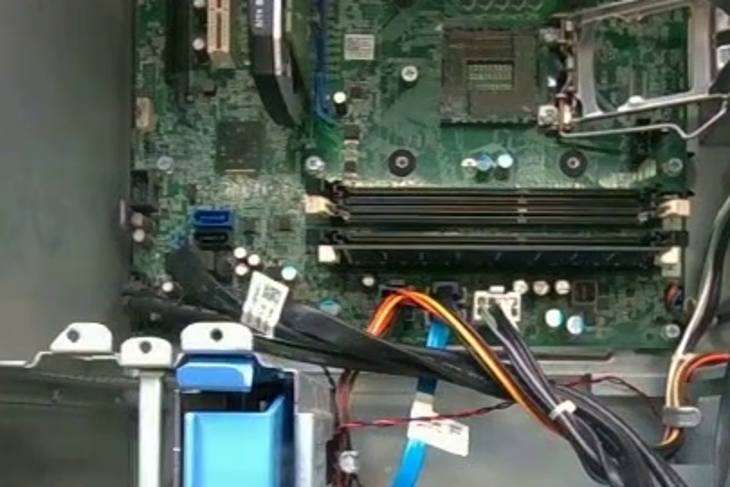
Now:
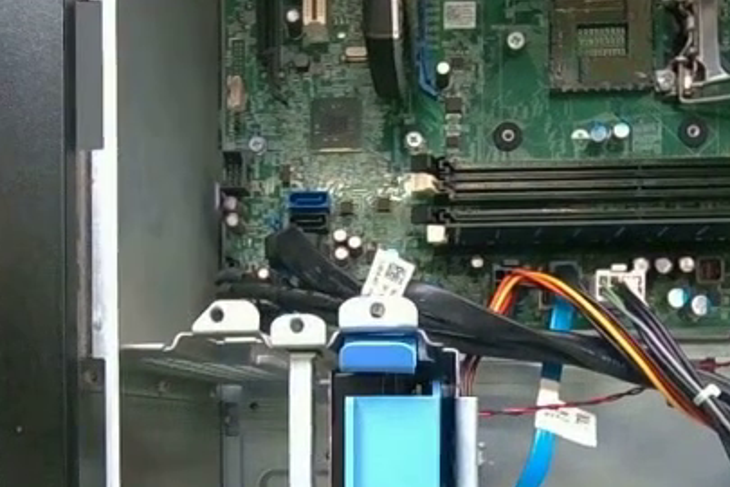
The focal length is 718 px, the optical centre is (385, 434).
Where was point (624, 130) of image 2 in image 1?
[508, 161]
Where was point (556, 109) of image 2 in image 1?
[447, 138]
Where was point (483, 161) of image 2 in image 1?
[379, 185]
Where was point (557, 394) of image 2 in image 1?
[431, 406]
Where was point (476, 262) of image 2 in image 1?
[368, 281]
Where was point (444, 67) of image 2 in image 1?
[340, 97]
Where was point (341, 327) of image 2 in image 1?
[184, 349]
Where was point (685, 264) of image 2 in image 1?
[561, 286]
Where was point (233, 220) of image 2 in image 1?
[139, 236]
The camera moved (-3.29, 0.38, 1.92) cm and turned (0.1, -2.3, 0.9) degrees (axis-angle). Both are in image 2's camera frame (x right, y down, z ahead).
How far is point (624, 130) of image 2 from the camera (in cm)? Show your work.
In image 1: (508, 161)
Lens distortion: small
Corrected for the turn = (508, 161) rotated by (-0.1, 2.3, -0.9) degrees = (533, 158)
Shift in x = 533 - 624 = -91 px
Pixels from centre = 533 - 385 = 148 px
Depth = (focal length * move right - pixels from centre * move ahead) / shift = (718 * (-3.29) - 148 * 1.92) / (-91) = (-2362.22 - 284.16) / (-91) = -2646.38 / (-91) = 29.1 cm
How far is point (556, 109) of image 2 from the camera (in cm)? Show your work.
In image 1: (447, 138)
Lens distortion: small
Corrected for the turn = (447, 138) rotated by (-0.1, 2.3, -0.9) degrees = (471, 137)
Shift in x = 471 - 556 = -85 px
Pixels from centre = 471 - 385 = 86 px
Depth = (focal length * move right - pixels from centre * move ahead) / shift = (718 * (-3.29) - 86 * 1.92) / (-85) = (-2362.22 - 165.12) / (-85) = -2527.34 / (-85) = 29.7 cm
